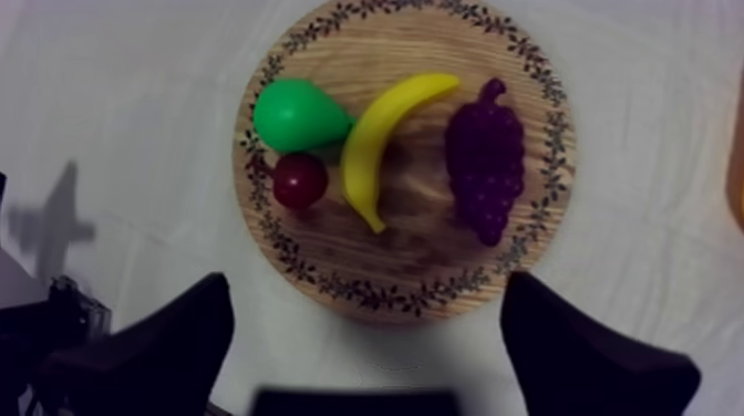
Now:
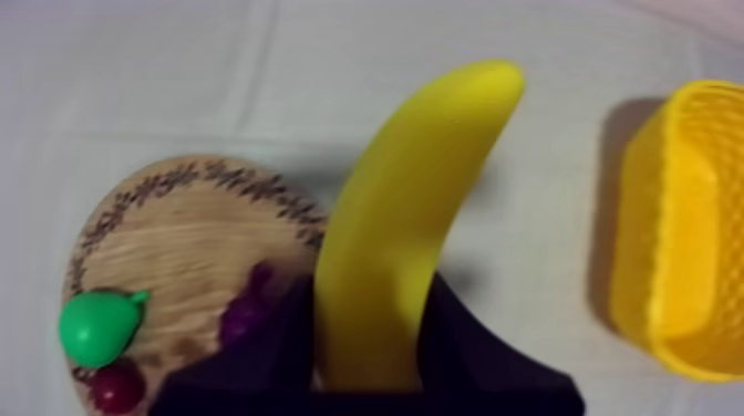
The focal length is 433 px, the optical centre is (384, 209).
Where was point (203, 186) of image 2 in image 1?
[436, 11]
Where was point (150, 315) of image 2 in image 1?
[351, 118]
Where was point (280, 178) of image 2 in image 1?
[510, 20]
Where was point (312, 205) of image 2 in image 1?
[538, 47]
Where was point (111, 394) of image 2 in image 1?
[295, 181]
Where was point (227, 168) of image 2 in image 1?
[462, 2]
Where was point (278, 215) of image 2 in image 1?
[508, 48]
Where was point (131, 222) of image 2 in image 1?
[348, 30]
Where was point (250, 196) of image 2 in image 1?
[483, 28]
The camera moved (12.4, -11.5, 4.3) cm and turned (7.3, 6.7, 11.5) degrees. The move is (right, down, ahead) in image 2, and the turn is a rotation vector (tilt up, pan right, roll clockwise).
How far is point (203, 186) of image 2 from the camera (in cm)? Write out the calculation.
Same point in image 1: (436, 11)
Lens distortion: too large to triangulate
Depth ~ 33.8 cm
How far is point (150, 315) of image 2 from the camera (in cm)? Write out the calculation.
Same point in image 1: (351, 118)
Lens distortion: too large to triangulate
Depth ~ 33.2 cm
